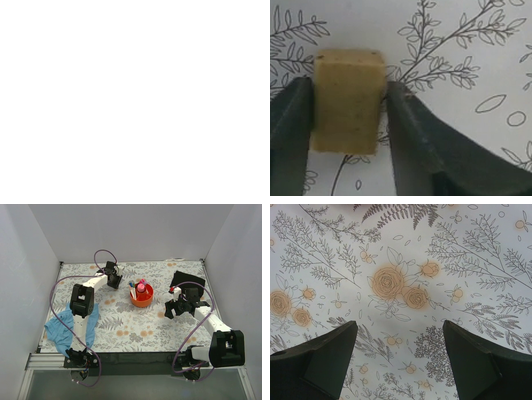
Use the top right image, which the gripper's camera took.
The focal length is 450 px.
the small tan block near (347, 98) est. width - 2 centimeters
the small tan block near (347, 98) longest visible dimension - 4 centimeters
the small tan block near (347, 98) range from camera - 14 centimeters
